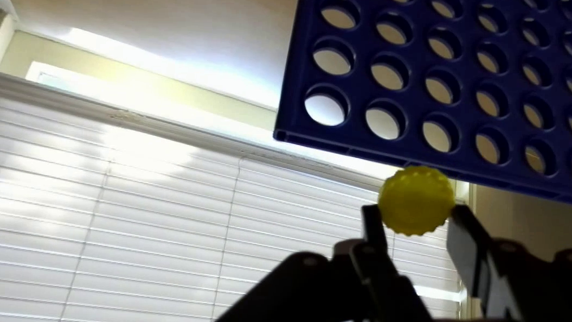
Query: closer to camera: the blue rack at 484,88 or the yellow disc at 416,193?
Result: the yellow disc
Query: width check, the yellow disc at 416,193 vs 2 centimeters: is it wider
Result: yes
